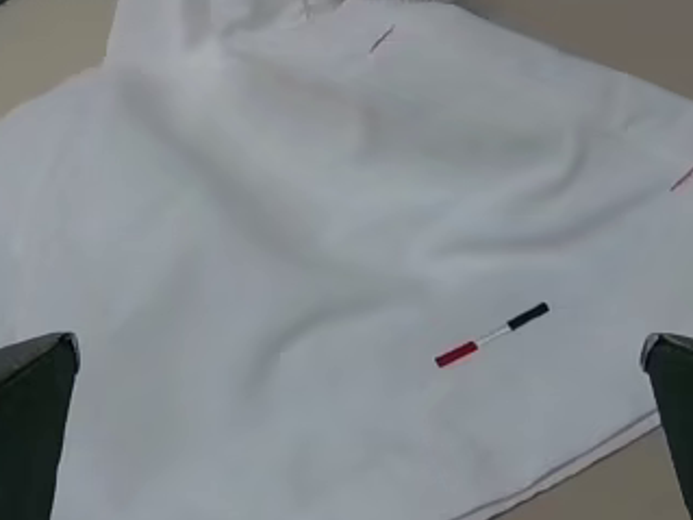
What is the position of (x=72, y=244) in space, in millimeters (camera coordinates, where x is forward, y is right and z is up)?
(354, -116, 6)

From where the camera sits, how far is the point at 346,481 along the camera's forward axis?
0.758 ft

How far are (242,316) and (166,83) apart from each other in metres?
0.158

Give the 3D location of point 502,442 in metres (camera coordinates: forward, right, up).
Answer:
(0.223, 0.040, -0.048)

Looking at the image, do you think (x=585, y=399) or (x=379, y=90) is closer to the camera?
(x=585, y=399)

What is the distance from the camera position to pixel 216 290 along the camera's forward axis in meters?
0.300

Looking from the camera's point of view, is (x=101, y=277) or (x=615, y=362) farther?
(x=101, y=277)

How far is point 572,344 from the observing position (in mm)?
235

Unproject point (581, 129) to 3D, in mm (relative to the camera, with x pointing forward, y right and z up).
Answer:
(272, 72, 40)

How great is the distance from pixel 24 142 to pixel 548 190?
279 millimetres

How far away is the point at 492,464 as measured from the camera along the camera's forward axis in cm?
22.0

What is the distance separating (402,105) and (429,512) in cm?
14.5

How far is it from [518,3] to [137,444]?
228 millimetres

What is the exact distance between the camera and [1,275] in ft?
1.187

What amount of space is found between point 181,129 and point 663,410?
307mm

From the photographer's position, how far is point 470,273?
262mm

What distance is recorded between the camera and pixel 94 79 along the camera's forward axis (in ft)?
1.401

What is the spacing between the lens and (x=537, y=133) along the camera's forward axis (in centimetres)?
27.5

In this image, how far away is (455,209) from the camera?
0.906ft

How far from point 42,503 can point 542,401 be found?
0.164 meters

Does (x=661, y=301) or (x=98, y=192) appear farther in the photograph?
(x=98, y=192)
